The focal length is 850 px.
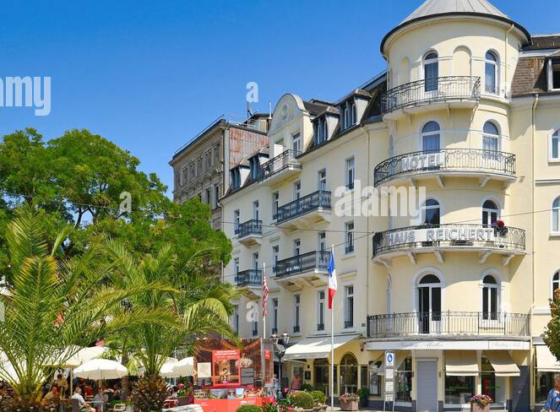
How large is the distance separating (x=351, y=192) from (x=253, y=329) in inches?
555

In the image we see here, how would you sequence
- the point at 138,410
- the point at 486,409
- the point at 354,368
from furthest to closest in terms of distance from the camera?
the point at 354,368
the point at 486,409
the point at 138,410

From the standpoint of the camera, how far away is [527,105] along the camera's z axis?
121 ft

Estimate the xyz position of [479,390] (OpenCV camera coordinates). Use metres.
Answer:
(8.48, 7.87, 35.29)

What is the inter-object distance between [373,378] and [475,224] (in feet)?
28.9

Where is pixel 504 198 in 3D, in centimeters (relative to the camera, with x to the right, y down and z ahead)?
(1002, -34, 3716)

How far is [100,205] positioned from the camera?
3727 cm

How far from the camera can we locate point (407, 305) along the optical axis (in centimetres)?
3701

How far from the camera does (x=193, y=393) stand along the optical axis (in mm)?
29301

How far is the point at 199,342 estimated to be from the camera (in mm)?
37859

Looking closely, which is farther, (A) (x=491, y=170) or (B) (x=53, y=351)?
(A) (x=491, y=170)

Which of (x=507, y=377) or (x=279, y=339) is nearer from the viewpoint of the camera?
(x=507, y=377)

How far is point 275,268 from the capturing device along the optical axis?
48.0 metres

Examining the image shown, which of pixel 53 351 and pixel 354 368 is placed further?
pixel 354 368

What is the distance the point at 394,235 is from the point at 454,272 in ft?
10.3

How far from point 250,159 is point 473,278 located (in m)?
22.9

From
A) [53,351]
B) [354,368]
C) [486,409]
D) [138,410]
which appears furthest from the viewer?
[354,368]

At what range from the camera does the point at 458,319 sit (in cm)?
3574

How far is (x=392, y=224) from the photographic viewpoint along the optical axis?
3866 cm

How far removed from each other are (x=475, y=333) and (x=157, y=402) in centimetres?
1954

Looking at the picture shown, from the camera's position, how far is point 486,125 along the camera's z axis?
37.0 meters

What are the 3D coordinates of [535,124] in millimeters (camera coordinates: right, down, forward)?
(11318, -3637, 36799)

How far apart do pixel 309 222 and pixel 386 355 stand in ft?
44.3
